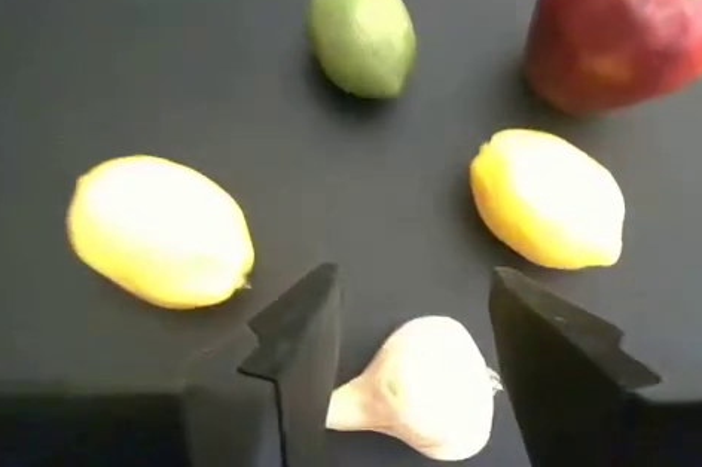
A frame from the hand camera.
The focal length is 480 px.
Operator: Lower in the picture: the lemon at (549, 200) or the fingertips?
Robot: The fingertips
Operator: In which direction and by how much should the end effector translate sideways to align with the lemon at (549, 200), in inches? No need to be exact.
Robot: 2 in to the right
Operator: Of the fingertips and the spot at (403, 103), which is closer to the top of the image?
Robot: The spot at (403, 103)
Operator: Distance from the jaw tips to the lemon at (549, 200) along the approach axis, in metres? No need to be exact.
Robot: 0.08 m
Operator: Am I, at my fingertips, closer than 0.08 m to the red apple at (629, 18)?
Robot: No
